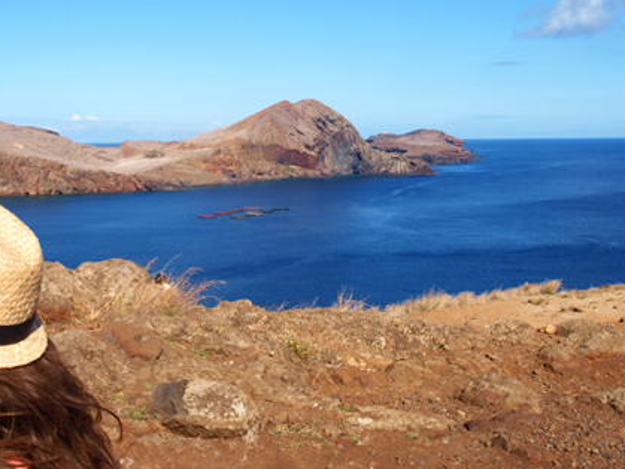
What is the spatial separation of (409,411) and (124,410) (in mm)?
2324

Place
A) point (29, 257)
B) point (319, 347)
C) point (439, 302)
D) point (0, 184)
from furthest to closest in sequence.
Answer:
point (0, 184) > point (439, 302) > point (319, 347) > point (29, 257)

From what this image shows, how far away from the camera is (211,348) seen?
629 centimetres

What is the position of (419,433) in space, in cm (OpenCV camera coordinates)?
(81, 151, 499)

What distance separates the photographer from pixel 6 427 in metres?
1.15

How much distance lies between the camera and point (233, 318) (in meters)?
7.19

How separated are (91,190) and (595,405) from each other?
76664mm

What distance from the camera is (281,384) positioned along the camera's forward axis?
5.71 m

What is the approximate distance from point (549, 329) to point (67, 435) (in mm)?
7864

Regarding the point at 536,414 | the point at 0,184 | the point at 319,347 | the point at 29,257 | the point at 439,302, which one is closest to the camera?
the point at 29,257

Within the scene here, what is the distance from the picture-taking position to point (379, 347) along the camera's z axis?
7.07 meters

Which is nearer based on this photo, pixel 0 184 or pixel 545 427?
pixel 545 427

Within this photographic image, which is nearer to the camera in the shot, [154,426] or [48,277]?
[154,426]

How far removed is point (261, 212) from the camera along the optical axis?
5955cm

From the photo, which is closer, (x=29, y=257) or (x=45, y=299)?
(x=29, y=257)

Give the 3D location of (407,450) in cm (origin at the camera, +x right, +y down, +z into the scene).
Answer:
(68, 155, 472)

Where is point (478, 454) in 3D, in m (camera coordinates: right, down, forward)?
(1.16, 1.56, 4.69)

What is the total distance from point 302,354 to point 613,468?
2.99 meters

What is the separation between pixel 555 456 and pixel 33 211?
6183 cm

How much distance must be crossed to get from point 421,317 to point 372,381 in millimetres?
5536

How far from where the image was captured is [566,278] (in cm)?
3167

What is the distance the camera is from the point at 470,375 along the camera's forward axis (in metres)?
6.45

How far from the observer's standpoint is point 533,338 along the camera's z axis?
779 cm
